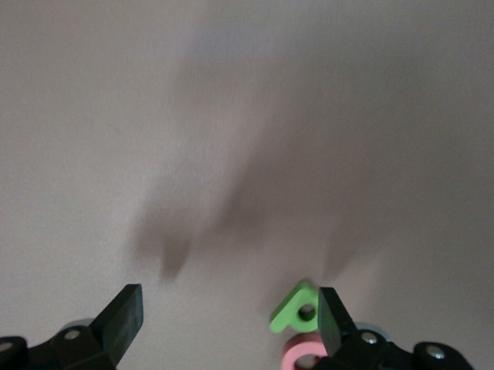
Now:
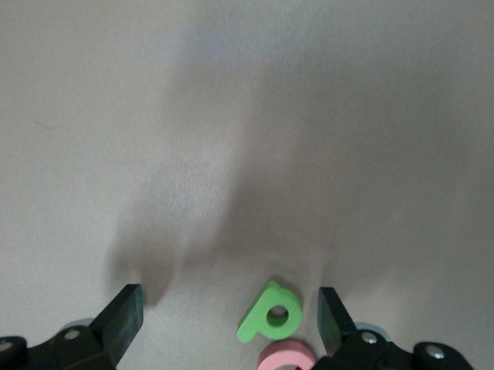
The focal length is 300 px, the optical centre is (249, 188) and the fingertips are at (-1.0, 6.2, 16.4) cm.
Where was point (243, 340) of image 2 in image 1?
[275, 330]
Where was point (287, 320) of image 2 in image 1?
[314, 317]
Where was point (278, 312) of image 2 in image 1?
[306, 309]
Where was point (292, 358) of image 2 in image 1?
[315, 349]
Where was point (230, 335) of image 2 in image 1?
[262, 325]
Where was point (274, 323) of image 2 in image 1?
[302, 318]
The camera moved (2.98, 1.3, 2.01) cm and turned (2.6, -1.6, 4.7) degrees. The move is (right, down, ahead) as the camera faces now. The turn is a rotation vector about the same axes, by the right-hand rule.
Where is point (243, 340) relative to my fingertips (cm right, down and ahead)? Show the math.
In image 1: (275, 330)
Lens distortion: small
Corrected for the turn = (275, 330) rotated by (-2.6, 1.6, -4.7) degrees = (297, 344)
Disparity in x = 297 - 243 = 54 px
Pixels from centre = 297 - 249 = 48 px
Depth = (focal length * move right - pixels from centre * move ahead) / disparity = (300 * 2.98 - 48 * 2.01) / 54 = (894 - 96.48) / 54 = 797.52 / 54 = 14.8 cm
Right of the camera = (x - centre x) * depth / focal length = (243 - 249) * 14.8 / 300 = -0.3 cm
Down from the camera = (y - centre y) * depth / focal length = (340 - 188) * 14.8 / 300 = 7.5 cm
Offset = (right, down, depth) - fingertips = (-0.3, 7.5, 14.8) - (-1.0, 6.2, 16.4) = (0.7, 1.3, -1.6) cm
Between the fingers? maybe
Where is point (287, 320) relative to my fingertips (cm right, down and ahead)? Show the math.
In image 1: (314, 317)
Lens distortion: small
Corrected for the turn = (314, 317) rotated by (-2.6, 1.6, -4.7) degrees = (335, 328)
Disparity in x = 335 - 287 = 48 px
Pixels from centre = 335 - 249 = 86 px
Depth = (focal length * move right - pixels from centre * move ahead) / disparity = (300 * 2.98 - 86 * 2.01) / 48 = (894 - 172.86) / 48 = 721.14 / 48 = 15.0 cm
Right of the camera = (x - centre x) * depth / focal length = (287 - 249) * 15.0 / 300 = 1.9 cm
Down from the camera = (y - centre y) * depth / focal length = (320 - 188) * 15.0 / 300 = 6.6 cm
Offset = (right, down, depth) - fingertips = (1.9, 6.6, 15.0) - (-1.0, 6.2, 16.4) = (2.9, 0.4, -1.4) cm
Between the fingers? maybe
